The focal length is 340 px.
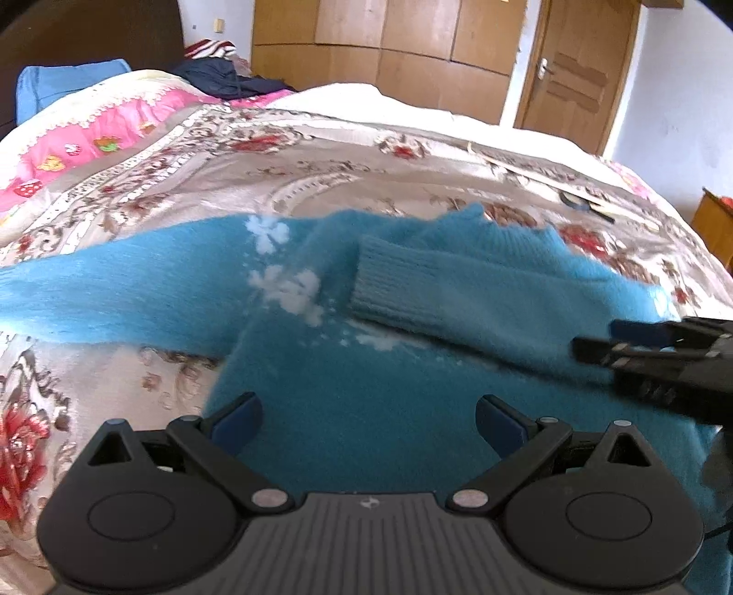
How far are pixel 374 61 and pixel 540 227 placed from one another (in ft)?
6.201

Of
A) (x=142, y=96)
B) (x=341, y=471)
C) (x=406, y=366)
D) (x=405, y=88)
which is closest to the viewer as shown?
(x=341, y=471)

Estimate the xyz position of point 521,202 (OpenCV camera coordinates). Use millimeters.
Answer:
(238, -183, 476)

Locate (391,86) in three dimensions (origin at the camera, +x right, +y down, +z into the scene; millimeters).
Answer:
(141, -1420, 1735)

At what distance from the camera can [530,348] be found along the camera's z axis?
212 mm

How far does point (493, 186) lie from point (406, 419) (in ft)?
1.578

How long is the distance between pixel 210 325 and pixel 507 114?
2475mm

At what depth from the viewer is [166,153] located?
0.474 metres

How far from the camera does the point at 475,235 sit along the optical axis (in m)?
0.307

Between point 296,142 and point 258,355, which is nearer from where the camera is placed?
point 258,355

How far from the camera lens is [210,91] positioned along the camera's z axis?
760 millimetres

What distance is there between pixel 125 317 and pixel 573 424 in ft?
0.976

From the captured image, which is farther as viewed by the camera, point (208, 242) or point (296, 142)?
point (296, 142)

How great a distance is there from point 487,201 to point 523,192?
18.5cm

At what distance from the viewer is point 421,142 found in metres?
0.579

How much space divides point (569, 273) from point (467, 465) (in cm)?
24.5

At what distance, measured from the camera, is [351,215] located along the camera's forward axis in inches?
11.59

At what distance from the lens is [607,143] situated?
212.5cm

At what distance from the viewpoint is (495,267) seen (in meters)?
0.281

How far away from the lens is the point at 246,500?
0.058 metres

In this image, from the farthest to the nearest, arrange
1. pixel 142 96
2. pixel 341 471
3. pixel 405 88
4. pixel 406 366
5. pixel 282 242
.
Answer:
pixel 405 88 > pixel 142 96 > pixel 282 242 > pixel 406 366 > pixel 341 471

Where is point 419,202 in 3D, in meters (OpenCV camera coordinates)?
(0.058, -0.133, 0.374)

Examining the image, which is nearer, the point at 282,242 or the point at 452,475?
the point at 452,475
